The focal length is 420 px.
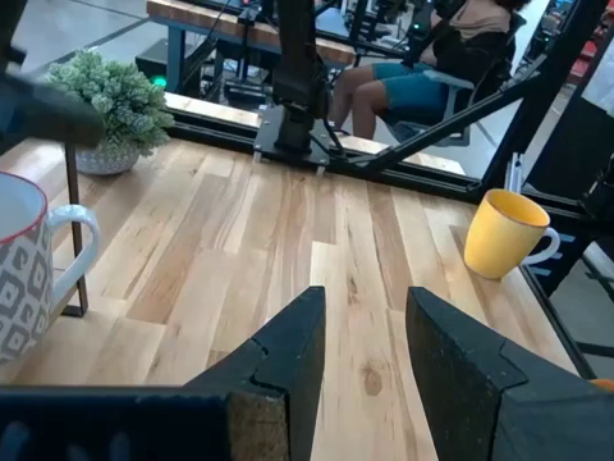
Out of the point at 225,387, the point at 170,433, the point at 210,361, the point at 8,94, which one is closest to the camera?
the point at 170,433

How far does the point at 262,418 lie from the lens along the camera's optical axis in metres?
0.04

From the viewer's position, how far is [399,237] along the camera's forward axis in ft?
1.96

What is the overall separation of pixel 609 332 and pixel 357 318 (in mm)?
2214

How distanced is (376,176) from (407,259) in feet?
0.70

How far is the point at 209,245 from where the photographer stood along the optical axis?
49.6 cm

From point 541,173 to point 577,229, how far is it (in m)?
2.59

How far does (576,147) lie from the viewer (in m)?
2.69

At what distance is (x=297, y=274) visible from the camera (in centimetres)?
48.6

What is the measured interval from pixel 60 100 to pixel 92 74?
33.0 centimetres

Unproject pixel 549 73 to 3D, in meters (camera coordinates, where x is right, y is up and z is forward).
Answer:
(0.371, 0.240, 0.609)

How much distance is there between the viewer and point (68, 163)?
30.0 cm

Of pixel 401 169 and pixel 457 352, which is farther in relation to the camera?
pixel 401 169

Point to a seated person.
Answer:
(459,51)

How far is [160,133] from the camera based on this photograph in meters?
0.54

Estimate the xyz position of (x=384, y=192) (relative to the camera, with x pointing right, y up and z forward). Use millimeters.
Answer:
(133, 64, 702)

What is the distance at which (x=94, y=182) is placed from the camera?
0.55m

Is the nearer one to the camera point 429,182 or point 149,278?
point 149,278
